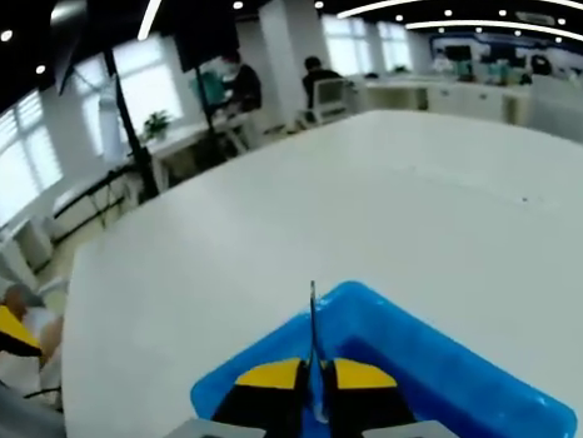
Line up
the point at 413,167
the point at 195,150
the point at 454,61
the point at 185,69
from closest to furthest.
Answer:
1. the point at 413,167
2. the point at 185,69
3. the point at 195,150
4. the point at 454,61

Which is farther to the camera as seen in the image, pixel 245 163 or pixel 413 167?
pixel 245 163

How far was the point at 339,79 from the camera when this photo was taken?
2.417 m

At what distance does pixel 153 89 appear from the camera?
311.8 centimetres

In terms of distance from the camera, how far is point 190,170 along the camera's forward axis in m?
2.321

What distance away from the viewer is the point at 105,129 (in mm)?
655

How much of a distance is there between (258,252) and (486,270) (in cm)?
25.0

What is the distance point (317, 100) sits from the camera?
7.967 ft

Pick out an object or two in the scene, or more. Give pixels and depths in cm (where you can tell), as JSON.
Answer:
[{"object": "container", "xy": [448, 391], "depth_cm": 10.9}, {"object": "tweezers", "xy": [313, 324]}]

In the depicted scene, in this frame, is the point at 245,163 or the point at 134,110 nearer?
the point at 245,163

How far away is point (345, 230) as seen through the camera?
12.15 inches

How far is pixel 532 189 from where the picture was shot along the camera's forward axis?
0.283 m

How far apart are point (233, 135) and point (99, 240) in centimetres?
173.5

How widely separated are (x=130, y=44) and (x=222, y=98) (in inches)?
113.19

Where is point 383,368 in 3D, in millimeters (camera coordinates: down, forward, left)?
(99, 147, -59)

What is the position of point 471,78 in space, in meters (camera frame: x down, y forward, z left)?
(-2.600, 3.449, -3.135)

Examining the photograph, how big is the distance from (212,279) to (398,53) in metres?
6.048

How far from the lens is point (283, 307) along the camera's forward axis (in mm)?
227
